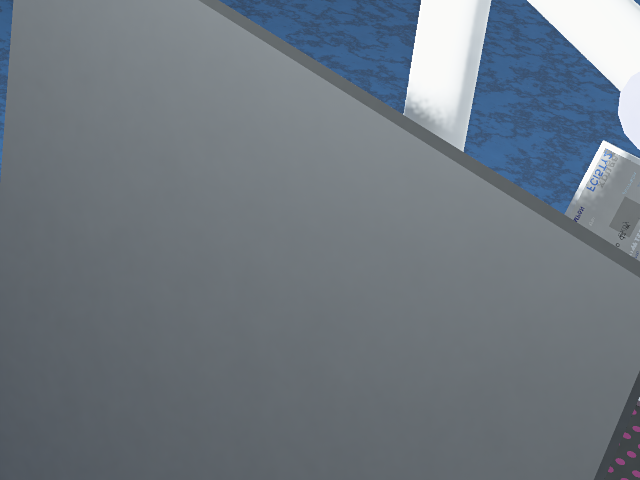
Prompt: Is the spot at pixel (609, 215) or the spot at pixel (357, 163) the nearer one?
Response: spot at pixel (357, 163)

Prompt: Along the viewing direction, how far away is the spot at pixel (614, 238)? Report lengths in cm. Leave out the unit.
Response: 192

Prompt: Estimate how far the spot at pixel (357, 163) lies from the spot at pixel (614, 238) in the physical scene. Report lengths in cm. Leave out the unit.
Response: 98

